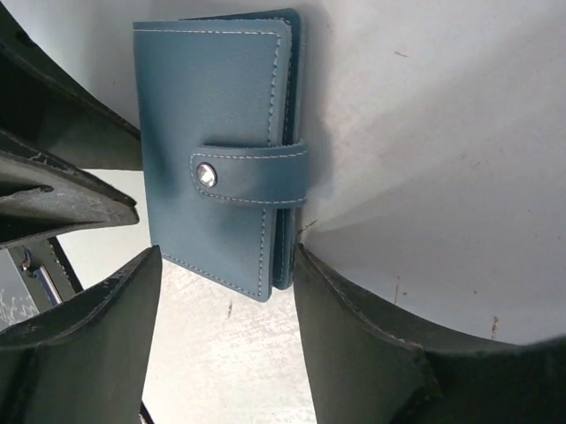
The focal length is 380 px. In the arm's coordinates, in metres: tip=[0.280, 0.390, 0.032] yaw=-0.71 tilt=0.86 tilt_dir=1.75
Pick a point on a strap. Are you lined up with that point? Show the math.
Strap: at (254, 177)
Going straight down, the gripper lands at: (231, 252)
Gap right in the image ~ 0.013 m
Gap up in the image ~ 0.035 m
Image right, in the arm's axes = (cos(yaw), sin(yaw)) = (cos(-0.71), sin(-0.71)) = (0.758, -0.652)
Image up, in the arm's axes = (-sin(yaw), cos(yaw)) = (0.652, 0.758)
Move = gap right * image right + gap up * image up = 0.013 * (0.758, -0.652) + 0.035 * (0.652, 0.758) = (0.033, 0.018) m
Goal = tip + move = (0.280, 0.390) + (0.033, 0.018) = (0.313, 0.408) m
Distance to move = sqrt(0.033**2 + 0.018**2) = 0.038 m
Lined up (within 0.02 m)? 0.038 >= 0.02, so no
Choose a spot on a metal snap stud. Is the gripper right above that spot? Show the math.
Metal snap stud: at (204, 171)
Going straight down, the gripper lands at: (231, 252)
Gap right in the image ~ -0.008 m
Gap up in the image ~ 0.033 m
Image right, in the arm's axes = (cos(yaw), sin(yaw)) = (cos(-0.71), sin(-0.71)) = (0.758, -0.652)
Image up, in the arm's axes = (-sin(yaw), cos(yaw)) = (0.652, 0.758)
Move = gap right * image right + gap up * image up = -0.008 * (0.758, -0.652) + 0.033 * (0.652, 0.758) = (0.015, 0.030) m
Goal = tip + move = (0.280, 0.390) + (0.015, 0.030) = (0.295, 0.420) m
Distance to move = sqrt(0.015**2 + 0.030**2) = 0.034 m
Lined up (within 0.02 m)? 0.034 >= 0.02, so no
